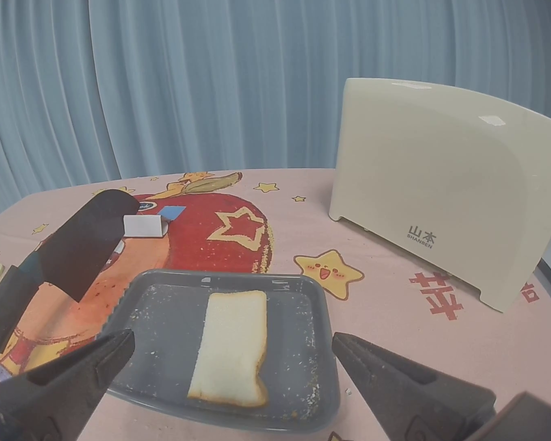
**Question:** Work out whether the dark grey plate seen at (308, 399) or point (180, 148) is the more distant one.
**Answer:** Probably point (180, 148).

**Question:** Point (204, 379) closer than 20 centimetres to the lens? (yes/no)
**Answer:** Yes

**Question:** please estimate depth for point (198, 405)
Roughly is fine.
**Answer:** It's roughly 8 centimetres from the lens.

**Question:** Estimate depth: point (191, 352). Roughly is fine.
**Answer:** It's 11 centimetres away.

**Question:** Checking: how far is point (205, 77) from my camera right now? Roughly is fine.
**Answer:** About 72 centimetres.

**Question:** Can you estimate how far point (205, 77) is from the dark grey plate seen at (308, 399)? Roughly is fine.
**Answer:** I'd say 96 centimetres.

